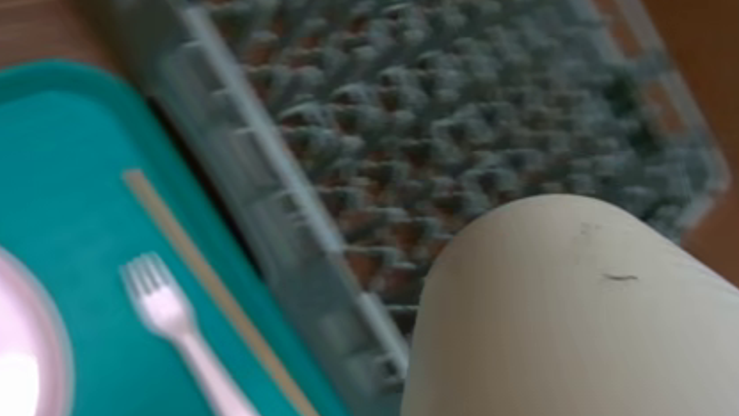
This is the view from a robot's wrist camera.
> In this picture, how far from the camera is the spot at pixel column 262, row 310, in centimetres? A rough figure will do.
about 39 centimetres
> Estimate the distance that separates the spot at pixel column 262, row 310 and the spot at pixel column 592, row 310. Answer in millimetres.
about 336 millimetres
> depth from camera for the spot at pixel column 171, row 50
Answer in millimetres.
about 360 millimetres
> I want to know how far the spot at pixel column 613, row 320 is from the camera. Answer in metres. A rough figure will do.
about 0.08 metres
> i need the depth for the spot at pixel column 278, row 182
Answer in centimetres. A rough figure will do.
about 35 centimetres
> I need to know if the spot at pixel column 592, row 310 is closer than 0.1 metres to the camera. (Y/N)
Y
